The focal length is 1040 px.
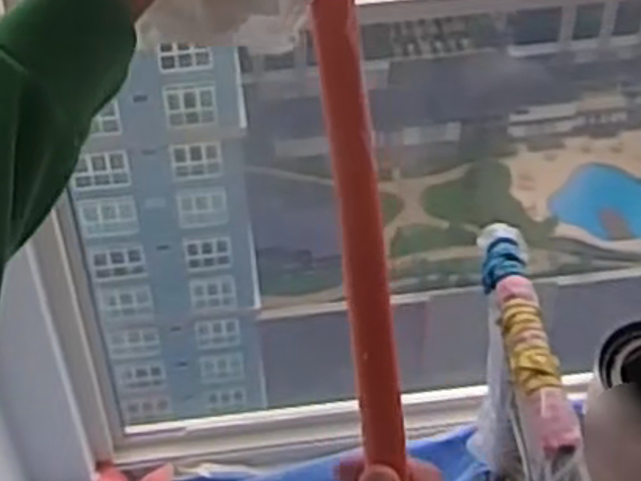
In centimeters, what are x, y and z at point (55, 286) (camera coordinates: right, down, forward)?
(-39.9, 6.8, 155.0)

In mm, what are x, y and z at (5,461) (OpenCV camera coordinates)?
(-511, 355, 1681)

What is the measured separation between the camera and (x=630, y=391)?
59.21 inches

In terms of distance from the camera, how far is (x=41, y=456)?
1732 millimetres

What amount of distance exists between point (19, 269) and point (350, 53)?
1107 mm

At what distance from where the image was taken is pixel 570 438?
96.9 cm

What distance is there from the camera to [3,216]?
0.376m

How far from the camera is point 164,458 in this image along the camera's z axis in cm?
194.1

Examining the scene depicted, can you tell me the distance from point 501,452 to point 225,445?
2.106 feet

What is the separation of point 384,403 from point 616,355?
109.4 cm

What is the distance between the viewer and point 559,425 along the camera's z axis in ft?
3.225

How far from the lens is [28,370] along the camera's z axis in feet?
5.225

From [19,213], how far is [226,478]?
160.5 centimetres

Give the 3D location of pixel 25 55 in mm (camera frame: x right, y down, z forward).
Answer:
(-108, -67, 372)

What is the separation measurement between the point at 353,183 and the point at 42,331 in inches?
47.61

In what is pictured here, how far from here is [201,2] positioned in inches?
18.12

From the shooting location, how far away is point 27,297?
1.501 m
